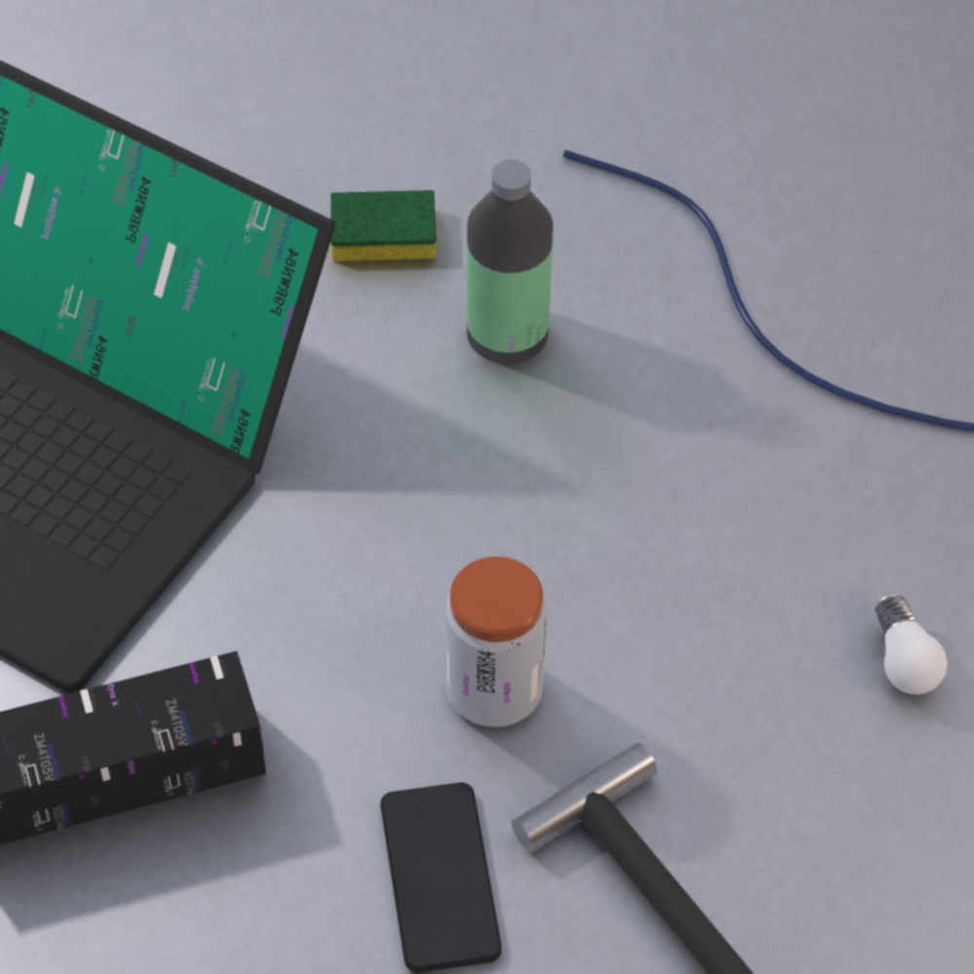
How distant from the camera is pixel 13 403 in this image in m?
2.055

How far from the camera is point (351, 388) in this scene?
6.836 feet

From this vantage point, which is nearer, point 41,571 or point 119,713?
point 119,713

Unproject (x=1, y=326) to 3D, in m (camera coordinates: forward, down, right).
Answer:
(2.089, -0.129, -0.392)

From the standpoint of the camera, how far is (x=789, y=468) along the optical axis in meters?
2.040

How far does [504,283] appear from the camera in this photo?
2.019 m

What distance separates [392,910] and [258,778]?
0.144m

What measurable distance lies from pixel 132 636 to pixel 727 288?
1.899 feet

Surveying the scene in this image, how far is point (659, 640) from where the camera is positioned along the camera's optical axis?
1.944 meters

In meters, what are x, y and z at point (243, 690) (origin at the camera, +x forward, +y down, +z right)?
(1.836, 0.144, -0.173)

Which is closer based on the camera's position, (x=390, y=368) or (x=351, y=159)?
(x=390, y=368)

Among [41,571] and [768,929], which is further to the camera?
[41,571]

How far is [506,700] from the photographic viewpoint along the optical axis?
1.864 meters

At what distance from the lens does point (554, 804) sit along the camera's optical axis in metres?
1.831

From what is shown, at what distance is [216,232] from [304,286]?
84 millimetres

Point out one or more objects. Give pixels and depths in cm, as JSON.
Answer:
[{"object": "phone", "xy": [440, 878], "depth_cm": 181.7}, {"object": "sponge", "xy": [383, 225], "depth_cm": 215.3}]

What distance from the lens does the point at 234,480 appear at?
201.3 cm

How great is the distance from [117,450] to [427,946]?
1.606 ft
